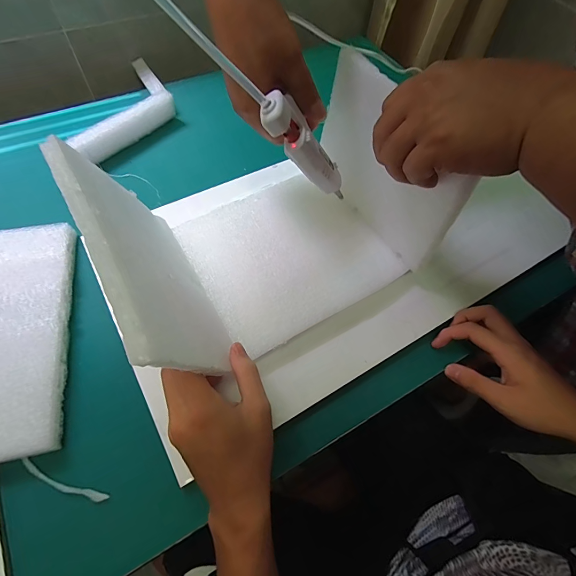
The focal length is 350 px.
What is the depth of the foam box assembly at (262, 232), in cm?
32.7
